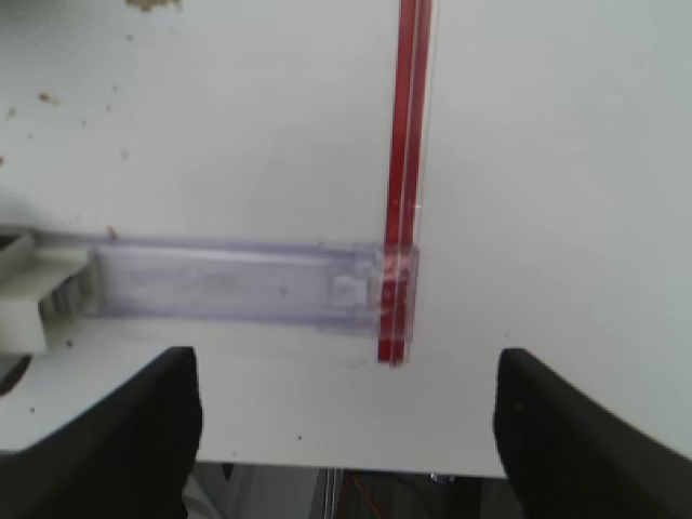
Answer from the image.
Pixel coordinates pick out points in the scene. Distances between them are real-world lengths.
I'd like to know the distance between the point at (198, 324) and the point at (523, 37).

Approx. 15.6 centimetres

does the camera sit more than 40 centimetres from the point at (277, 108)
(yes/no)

No

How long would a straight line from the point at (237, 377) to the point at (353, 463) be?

Approx. 6.4 centimetres

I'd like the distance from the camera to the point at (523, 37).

Approx. 17.0 centimetres

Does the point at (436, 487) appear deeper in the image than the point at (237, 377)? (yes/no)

Yes

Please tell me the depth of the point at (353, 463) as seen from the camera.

Approx. 23.1 centimetres

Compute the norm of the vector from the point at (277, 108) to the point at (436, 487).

Approx. 19.1 centimetres

